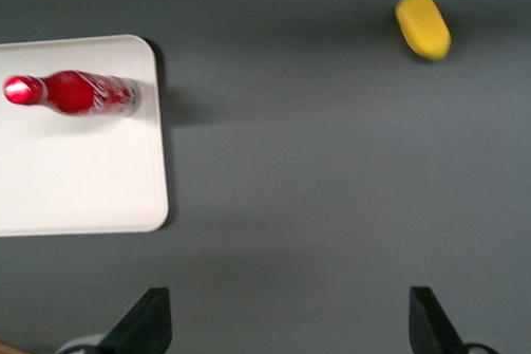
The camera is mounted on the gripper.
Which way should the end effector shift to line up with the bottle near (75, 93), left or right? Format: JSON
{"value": "left"}
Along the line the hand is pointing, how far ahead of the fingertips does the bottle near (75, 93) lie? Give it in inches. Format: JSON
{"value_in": 11.4}
